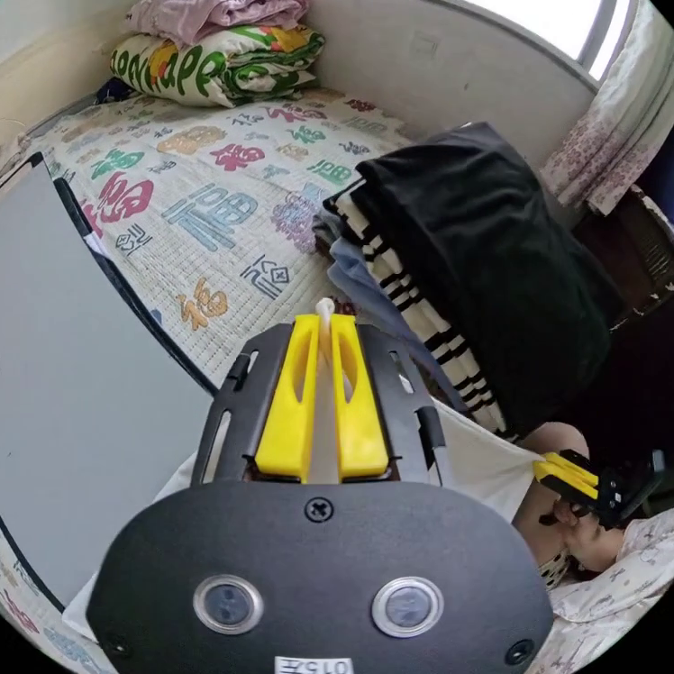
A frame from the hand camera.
<question>How far does the camera sit from the spot at pixel x=162, y=349? Answer in a sentence.</question>
<answer>Relative to the camera, the spot at pixel x=162, y=349 sits at a depth of 31.2 centimetres.</answer>
<question>Which of the two, the spot at pixel x=119, y=268 or the spot at pixel x=513, y=236, is further from the camera? Answer in a sentence.</question>
<answer>Ranking the spot at pixel x=119, y=268 and the spot at pixel x=513, y=236 by depth, the farther comes out as the spot at pixel x=119, y=268.</answer>
<question>Identify whichever of the spot at pixel x=414, y=283 and the spot at pixel x=136, y=226 lies farther from the camera. Answer in a sentence.</question>
<answer>Looking at the spot at pixel x=414, y=283 and the spot at pixel x=136, y=226, the one further back is the spot at pixel x=136, y=226.</answer>
<question>For this image, determine the depth of the spot at pixel x=201, y=368. Answer in a sentence.</question>
<answer>The depth at the spot at pixel x=201, y=368 is 32.8 centimetres.</answer>
<question>how far apart the spot at pixel x=119, y=268 and the spot at pixel x=201, y=368
Answer in a sentence.</question>
<answer>The Euclidean distance from the spot at pixel x=119, y=268 to the spot at pixel x=201, y=368 measures 26.1 centimetres.</answer>
<question>How far is the spot at pixel x=513, y=236 to the spot at pixel x=463, y=257? Answer in a sentence.</question>
<answer>The Euclidean distance from the spot at pixel x=513, y=236 to the spot at pixel x=463, y=257 measures 9.1 centimetres.</answer>
<question>10 centimetres: is the spot at pixel x=463, y=257 farther than that from the camera?</question>
<answer>yes</answer>
<question>Please determine how far apart the spot at pixel x=136, y=226 and the spot at pixel x=162, y=349 are. Answer in a sentence.</question>
<answer>The real-world distance between the spot at pixel x=136, y=226 and the spot at pixel x=162, y=349 is approximately 30.5 centimetres.</answer>
